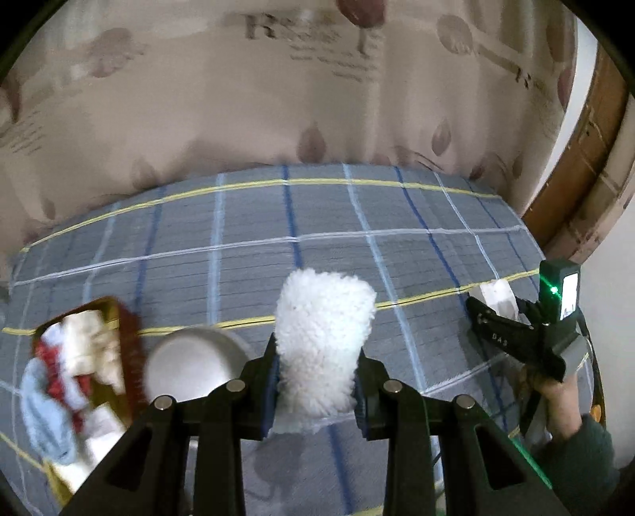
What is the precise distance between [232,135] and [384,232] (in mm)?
271

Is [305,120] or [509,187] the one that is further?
[509,187]

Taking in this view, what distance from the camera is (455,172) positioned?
0.46 m

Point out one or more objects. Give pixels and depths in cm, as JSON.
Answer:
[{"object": "metal bowl", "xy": [191, 365], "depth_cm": 17.5}, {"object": "plaid tablecloth", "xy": [357, 222], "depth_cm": 34.2}]

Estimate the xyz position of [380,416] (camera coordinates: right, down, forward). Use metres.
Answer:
(0.021, 0.046, 0.067)

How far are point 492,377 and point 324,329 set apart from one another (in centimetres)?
27.4

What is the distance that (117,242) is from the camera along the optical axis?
0.28 m

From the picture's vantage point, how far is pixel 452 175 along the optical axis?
1.507 feet

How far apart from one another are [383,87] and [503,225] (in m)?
0.37

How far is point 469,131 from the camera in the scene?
1.195 ft

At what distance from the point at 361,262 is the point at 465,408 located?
25.2 centimetres

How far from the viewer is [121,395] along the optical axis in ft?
0.47

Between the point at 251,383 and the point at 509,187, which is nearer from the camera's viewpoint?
the point at 251,383

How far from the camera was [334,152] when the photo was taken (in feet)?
1.24

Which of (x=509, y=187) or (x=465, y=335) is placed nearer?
(x=465, y=335)

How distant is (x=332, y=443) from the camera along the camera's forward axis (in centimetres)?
18.3

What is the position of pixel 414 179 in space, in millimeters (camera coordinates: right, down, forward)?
(194, -182, 414)

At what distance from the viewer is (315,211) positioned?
1.131 ft
